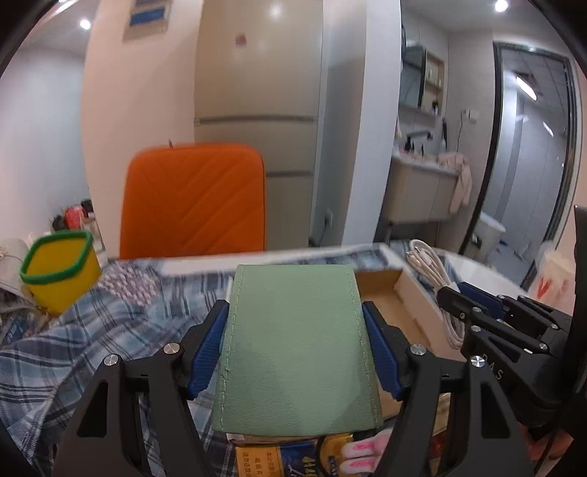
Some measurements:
Q1. Is the spot at (255, 424) or the open cardboard box at (404, 305) the nearer one? Write none for anything that's not in the picture.
A1. the spot at (255, 424)

Q2. What's the camera's distance to the spot at (270, 62)?
A2. about 67.5 centimeters

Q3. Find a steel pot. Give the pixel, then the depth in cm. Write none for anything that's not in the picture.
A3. none

